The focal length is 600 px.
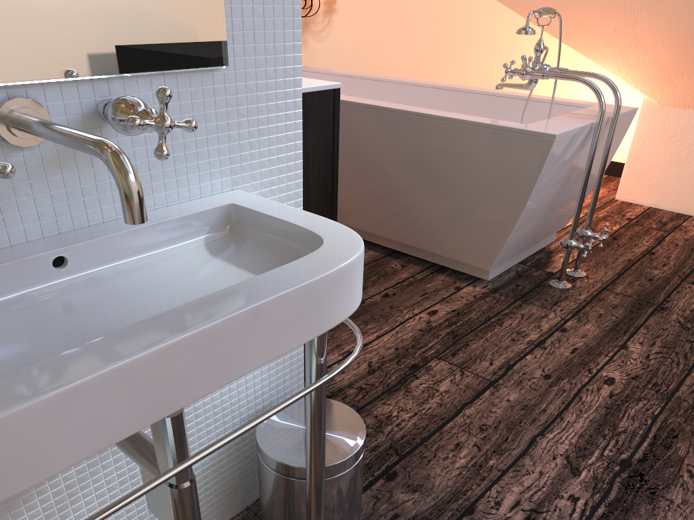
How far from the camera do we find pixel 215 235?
0.92 m

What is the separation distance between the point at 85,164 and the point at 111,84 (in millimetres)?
109

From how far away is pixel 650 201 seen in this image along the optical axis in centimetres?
343

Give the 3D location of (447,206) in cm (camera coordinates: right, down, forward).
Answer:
(39, -30, 233)

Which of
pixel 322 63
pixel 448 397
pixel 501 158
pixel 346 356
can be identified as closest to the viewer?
pixel 448 397

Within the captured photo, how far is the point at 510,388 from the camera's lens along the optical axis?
1.80 metres

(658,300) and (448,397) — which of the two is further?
(658,300)

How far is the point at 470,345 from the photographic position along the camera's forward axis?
79.4 inches

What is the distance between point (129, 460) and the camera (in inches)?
41.1

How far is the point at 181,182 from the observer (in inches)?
35.8

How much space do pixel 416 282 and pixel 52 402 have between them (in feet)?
6.69

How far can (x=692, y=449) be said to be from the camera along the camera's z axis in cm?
158

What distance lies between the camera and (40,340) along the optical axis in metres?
0.67

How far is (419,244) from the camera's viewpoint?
253 cm

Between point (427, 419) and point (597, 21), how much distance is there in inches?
94.4

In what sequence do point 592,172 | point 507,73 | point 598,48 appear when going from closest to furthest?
point 507,73
point 592,172
point 598,48

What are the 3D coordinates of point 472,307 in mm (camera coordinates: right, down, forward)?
(471, 89, 2262)

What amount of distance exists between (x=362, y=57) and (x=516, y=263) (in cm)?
315

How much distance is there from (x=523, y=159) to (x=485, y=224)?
30 centimetres

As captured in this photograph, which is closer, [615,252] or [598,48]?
[615,252]

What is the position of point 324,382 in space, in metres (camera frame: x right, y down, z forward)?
(-0.03, 0.13, 0.77)

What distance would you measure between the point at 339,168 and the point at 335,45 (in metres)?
3.03

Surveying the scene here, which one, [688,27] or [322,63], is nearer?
[688,27]
